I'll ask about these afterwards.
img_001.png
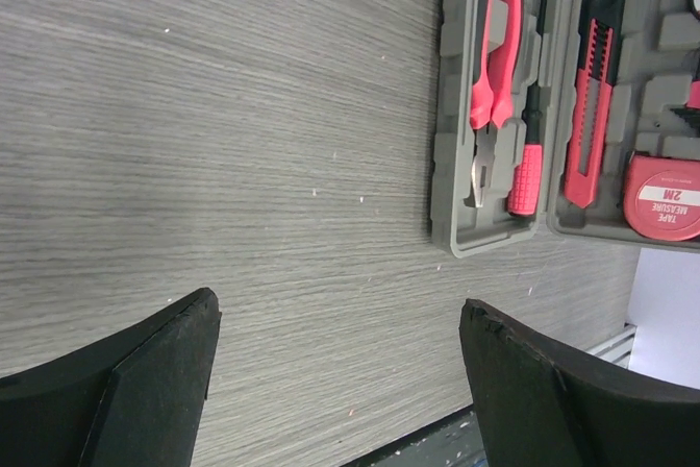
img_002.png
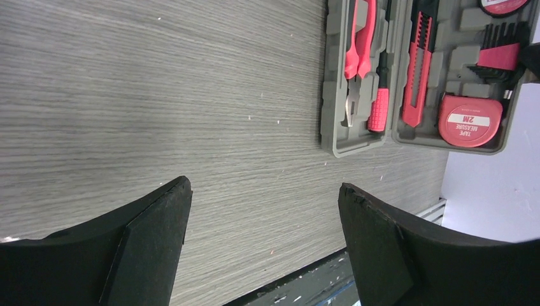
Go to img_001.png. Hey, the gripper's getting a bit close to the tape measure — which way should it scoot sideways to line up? right
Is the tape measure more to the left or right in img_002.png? right
